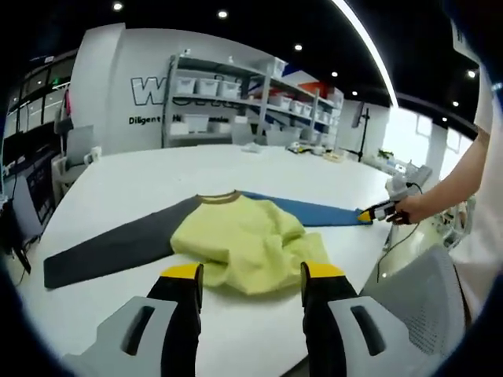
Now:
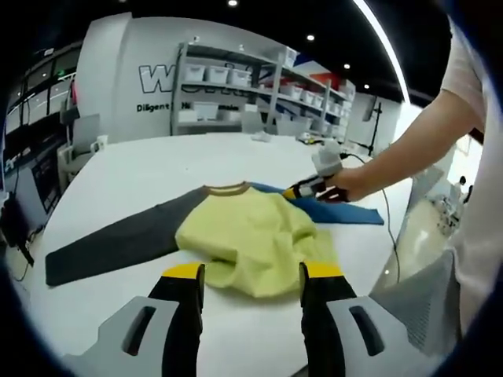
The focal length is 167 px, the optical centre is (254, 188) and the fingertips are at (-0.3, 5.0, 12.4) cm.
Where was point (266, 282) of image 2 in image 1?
[257, 281]
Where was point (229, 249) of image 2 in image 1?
[222, 252]
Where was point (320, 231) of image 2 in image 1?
[309, 233]
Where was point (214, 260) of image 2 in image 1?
[208, 262]
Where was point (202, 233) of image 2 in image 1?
[196, 238]
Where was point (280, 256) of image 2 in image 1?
[270, 257]
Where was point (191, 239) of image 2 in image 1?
[186, 244]
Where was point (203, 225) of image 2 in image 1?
[197, 231]
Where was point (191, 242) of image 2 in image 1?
[186, 246]
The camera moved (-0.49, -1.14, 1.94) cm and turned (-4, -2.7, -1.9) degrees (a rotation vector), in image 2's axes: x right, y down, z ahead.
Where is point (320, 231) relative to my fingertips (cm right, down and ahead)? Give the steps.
In image 1: (309, 233)
Lens distortion: small
Corrected for the turn = (309, 233) rotated by (4, 2.7, 1.9) degrees = (316, 223)
Shift in y = 223 - 231 = -8 px, too small to triangulate
Depth by eye ≈ 34.2 cm
Right of the camera ≈ 14.5 cm
Down from the camera ≈ 9.6 cm
Offset = (right, down, depth) - fingertips = (14.5, 9.6, 34.2) - (-0.3, 5.0, 12.4) = (14.8, 4.6, 21.8) cm
Between the fingers? no
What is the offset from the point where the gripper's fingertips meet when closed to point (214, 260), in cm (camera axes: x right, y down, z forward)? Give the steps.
In image 1: (208, 262)
Lens distortion: too large to triangulate
Depth by eye ≈ 24.2 cm
Right of the camera ≈ -6.3 cm
Down from the camera ≈ 11.5 cm
Offset = (right, down, depth) - fingertips = (-6.3, 11.5, 24.2) - (-0.3, 5.0, 12.4) = (-6.0, 6.5, 11.8) cm
Between the fingers? no
